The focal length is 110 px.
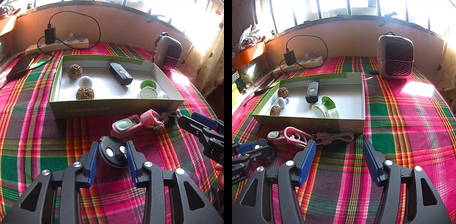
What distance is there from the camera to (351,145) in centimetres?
15.5

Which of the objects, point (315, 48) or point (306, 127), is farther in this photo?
point (315, 48)

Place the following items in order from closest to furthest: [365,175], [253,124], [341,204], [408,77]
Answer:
[341,204]
[365,175]
[253,124]
[408,77]

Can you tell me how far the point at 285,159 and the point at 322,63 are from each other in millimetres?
415

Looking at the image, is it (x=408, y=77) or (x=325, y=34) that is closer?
(x=408, y=77)

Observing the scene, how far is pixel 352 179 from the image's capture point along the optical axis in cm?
11.8

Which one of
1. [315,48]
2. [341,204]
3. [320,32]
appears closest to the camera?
[341,204]

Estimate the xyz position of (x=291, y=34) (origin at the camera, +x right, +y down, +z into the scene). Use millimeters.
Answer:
(-268, -420, 399)

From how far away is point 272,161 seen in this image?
13.6 cm

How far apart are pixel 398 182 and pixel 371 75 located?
1.013 feet

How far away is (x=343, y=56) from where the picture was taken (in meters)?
0.48

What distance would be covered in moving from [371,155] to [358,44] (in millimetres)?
503

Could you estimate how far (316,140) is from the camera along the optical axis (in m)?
0.16

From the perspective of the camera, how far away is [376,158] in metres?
0.08

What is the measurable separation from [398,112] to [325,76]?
0.628 feet

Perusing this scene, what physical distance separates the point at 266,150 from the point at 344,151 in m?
0.13

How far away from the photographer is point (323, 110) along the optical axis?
17.2 cm

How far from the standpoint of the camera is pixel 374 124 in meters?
0.18

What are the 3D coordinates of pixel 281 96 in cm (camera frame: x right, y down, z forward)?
(-16.4, -4.3, 24.4)

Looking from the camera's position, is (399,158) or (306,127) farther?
(306,127)

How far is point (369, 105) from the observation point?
0.700 feet

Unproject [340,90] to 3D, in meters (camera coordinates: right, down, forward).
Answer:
(-0.008, -0.054, 0.255)

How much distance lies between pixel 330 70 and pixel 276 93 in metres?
0.20
